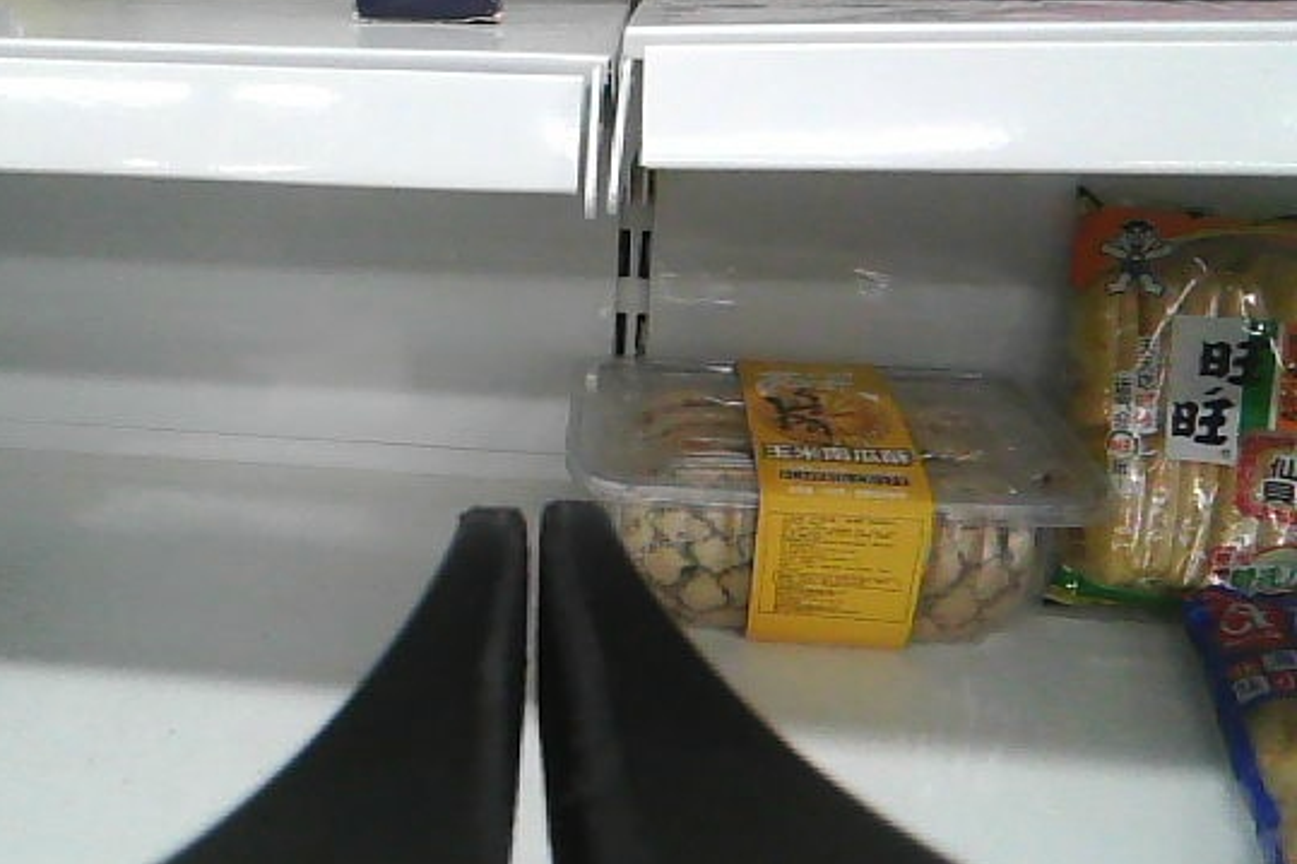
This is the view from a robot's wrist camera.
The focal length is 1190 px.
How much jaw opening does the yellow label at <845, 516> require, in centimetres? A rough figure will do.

7 centimetres

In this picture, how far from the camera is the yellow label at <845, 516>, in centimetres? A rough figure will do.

51 centimetres

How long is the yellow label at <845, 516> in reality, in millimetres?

144 millimetres

